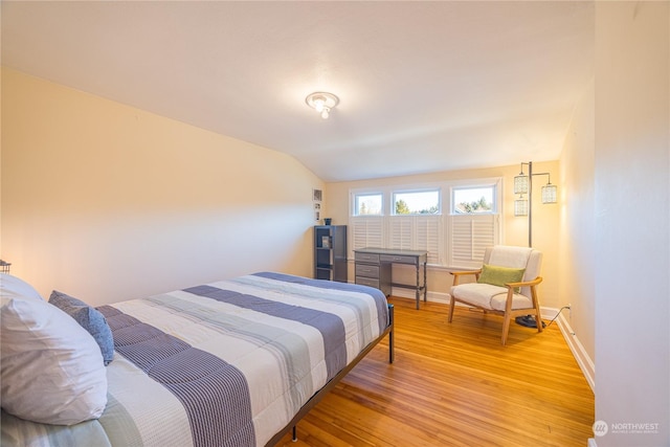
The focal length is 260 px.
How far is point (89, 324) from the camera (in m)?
1.150
